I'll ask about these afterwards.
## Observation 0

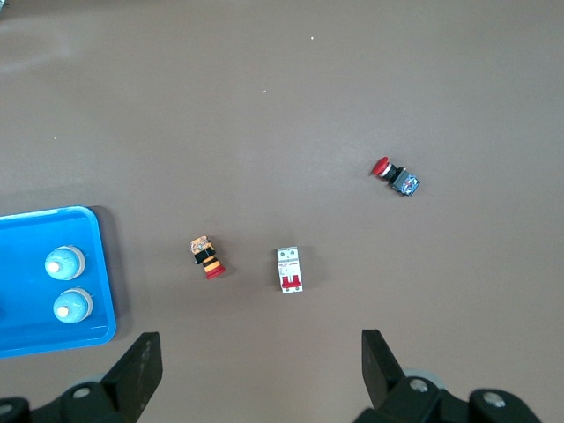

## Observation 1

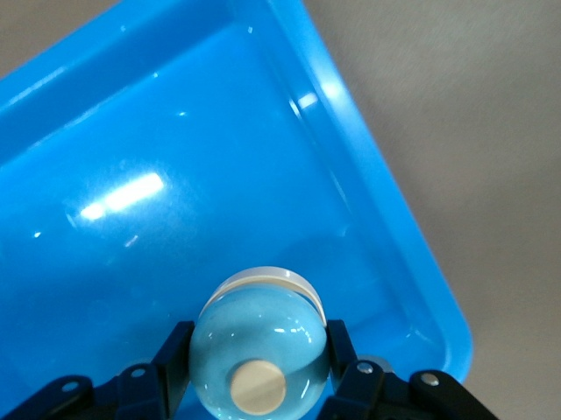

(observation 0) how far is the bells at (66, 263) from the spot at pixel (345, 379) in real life 0.564 metres
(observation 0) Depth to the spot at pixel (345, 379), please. 0.658 metres
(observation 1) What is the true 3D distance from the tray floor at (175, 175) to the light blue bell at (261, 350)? 0.122 metres
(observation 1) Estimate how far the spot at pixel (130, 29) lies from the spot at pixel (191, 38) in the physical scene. 0.033 metres
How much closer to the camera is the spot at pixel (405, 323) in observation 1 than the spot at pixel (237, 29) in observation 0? 0.410 metres
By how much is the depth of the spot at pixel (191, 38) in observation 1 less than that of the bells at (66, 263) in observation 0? 0.429 metres
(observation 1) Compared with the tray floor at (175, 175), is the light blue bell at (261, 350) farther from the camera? No
